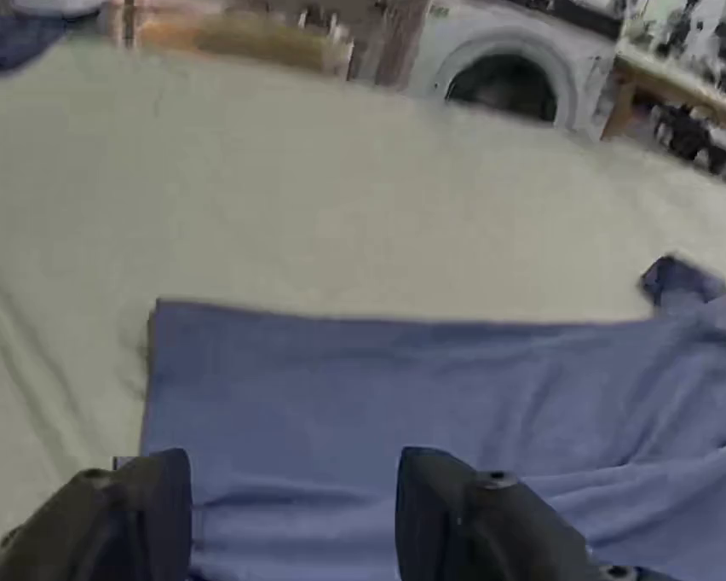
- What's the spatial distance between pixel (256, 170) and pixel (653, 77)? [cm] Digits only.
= 132.9
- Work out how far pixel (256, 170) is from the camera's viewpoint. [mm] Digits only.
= 496
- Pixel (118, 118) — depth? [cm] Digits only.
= 51.6
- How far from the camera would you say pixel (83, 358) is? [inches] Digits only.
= 10.5
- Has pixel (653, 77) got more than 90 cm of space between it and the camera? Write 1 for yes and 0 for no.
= 1
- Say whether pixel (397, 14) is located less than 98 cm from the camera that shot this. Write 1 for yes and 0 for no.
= 0
